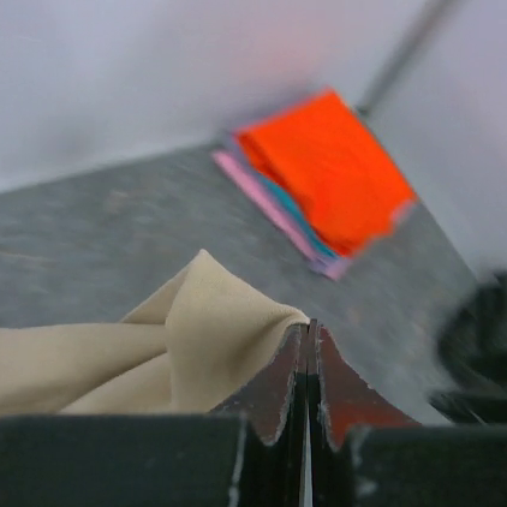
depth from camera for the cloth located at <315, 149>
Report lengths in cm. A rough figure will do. about 69 cm
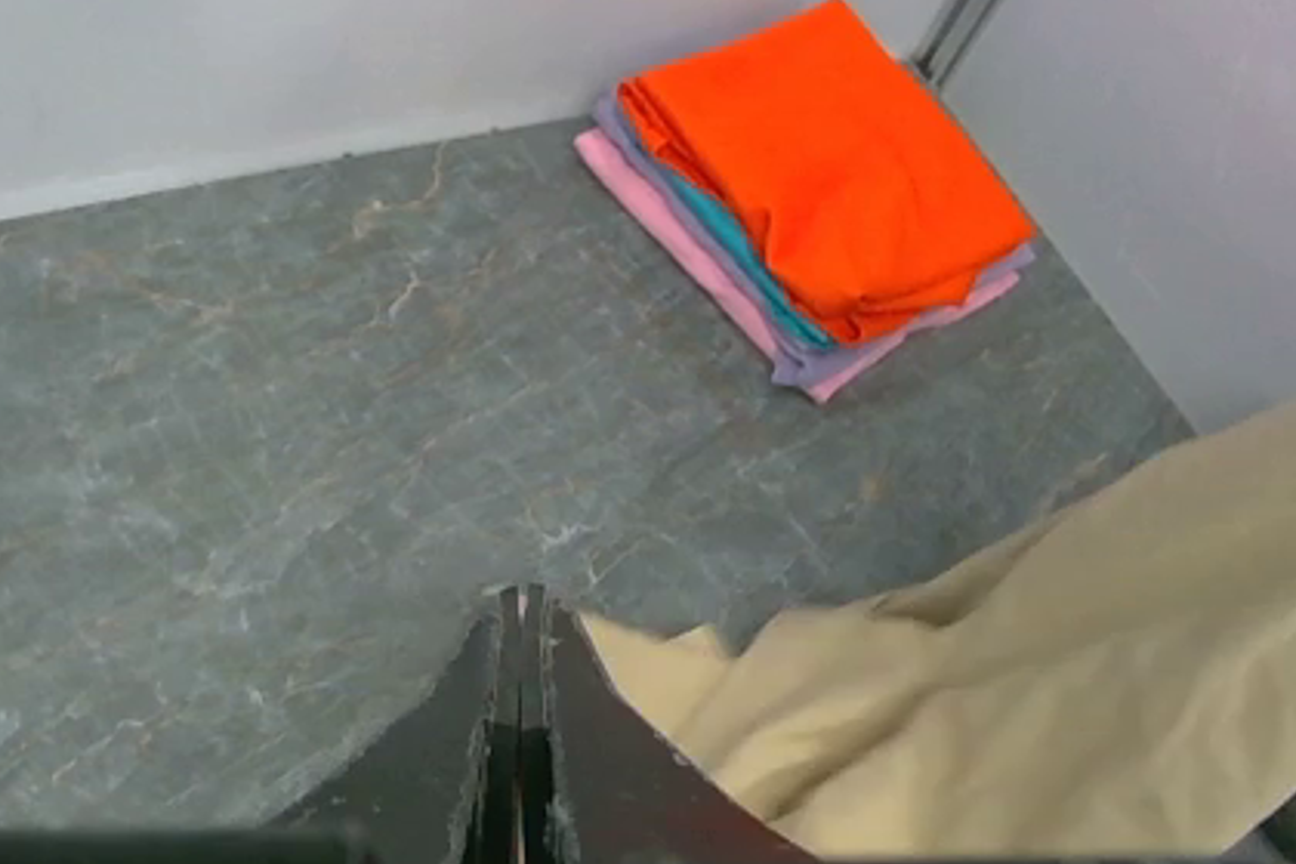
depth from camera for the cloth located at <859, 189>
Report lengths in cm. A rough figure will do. about 78 cm
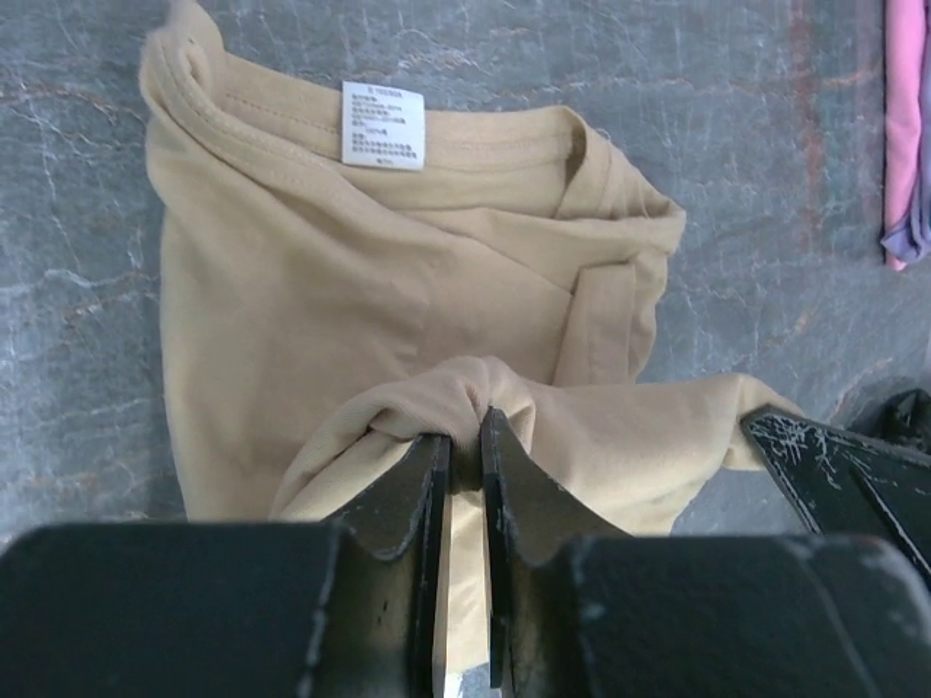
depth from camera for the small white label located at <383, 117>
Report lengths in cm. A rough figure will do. about 21 cm
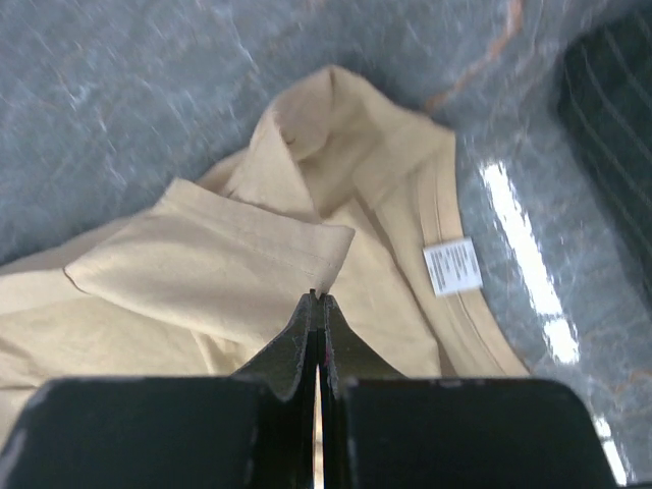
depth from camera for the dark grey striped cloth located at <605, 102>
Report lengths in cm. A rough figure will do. about 18 cm
